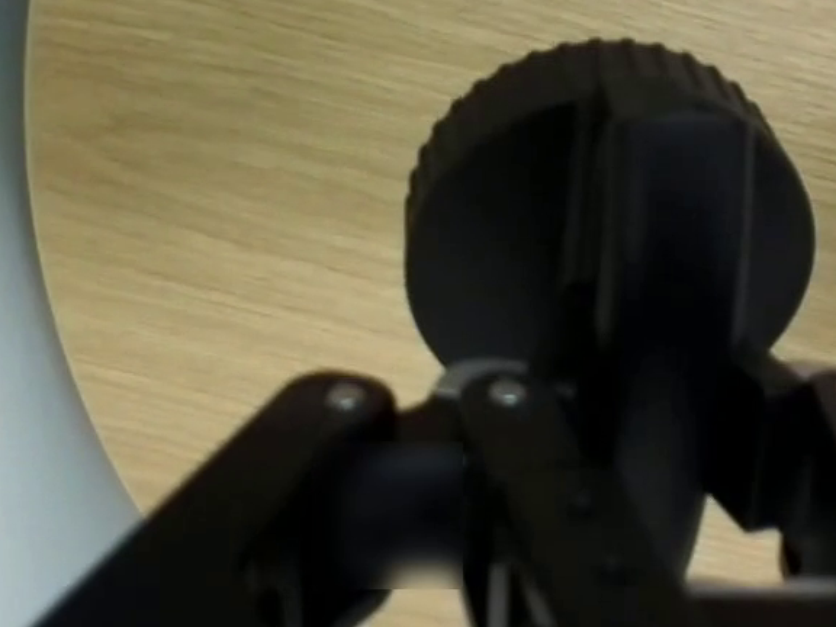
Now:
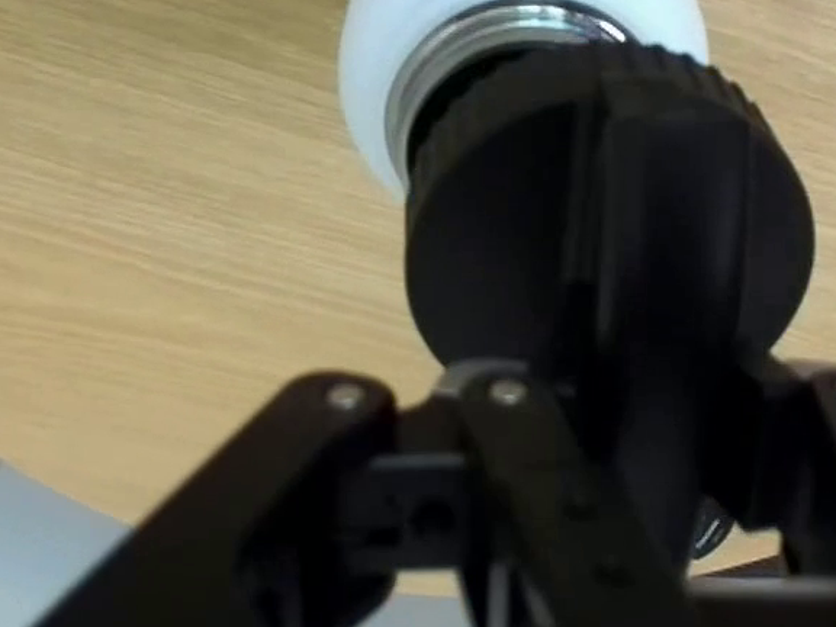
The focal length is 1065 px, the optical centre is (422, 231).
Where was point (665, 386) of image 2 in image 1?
on the gripper
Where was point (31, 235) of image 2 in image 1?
hidden
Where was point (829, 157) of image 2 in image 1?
out of view
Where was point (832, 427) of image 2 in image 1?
on the gripper
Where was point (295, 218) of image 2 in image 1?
hidden
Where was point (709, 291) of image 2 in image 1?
on the gripper
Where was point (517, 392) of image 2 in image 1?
on the gripper
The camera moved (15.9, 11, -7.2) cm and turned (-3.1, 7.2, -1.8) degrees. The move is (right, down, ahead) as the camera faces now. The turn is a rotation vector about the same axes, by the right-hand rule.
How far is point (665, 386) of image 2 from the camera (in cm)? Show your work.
Same point in image 1: it moves with the camera, so can't triangulate
Estimated depth ≈ 13.7 cm
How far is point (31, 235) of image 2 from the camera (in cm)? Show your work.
Same point in image 1: hidden, so can't triangulate
Estimated depth ≈ 53.8 cm
